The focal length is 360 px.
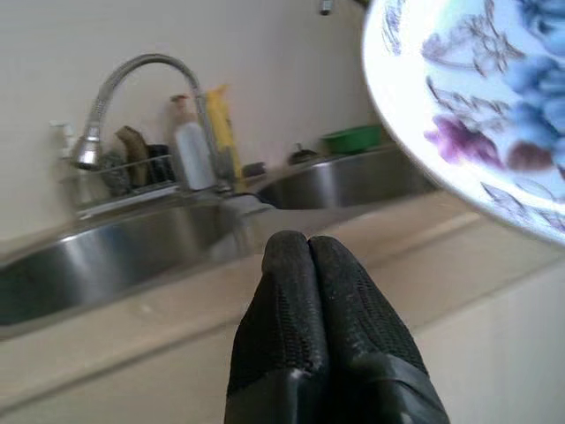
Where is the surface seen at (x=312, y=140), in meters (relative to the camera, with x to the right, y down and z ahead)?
(0.064, -0.168, 0.834)

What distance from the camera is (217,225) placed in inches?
23.04

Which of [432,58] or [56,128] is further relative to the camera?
[56,128]

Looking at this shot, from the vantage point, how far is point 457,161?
154 millimetres

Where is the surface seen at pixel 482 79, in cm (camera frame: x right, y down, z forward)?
(9.5, -6.4, 17.2)

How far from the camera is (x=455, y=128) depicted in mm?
163

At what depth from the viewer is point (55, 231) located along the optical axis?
2.078ft

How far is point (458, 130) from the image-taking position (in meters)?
0.16

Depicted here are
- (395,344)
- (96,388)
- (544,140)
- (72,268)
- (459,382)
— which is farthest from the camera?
(72,268)

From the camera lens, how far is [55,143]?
0.66m

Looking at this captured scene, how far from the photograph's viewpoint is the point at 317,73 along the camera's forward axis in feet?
2.67

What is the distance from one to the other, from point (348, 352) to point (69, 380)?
21.0cm

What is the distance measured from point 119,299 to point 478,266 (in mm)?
290

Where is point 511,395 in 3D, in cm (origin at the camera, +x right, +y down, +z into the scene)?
(22.2, 17.9, 35.0)

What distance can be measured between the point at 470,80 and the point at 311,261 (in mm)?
146

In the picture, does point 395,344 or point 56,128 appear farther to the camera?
point 56,128

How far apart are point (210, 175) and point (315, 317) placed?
66.3 cm

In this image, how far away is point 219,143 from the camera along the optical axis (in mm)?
698

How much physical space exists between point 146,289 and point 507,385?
1.139 ft

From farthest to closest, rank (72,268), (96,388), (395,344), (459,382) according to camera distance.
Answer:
(72,268), (459,382), (96,388), (395,344)

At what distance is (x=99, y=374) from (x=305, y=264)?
0.19 metres

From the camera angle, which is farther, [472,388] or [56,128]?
[56,128]

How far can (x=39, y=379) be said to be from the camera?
0.20 m
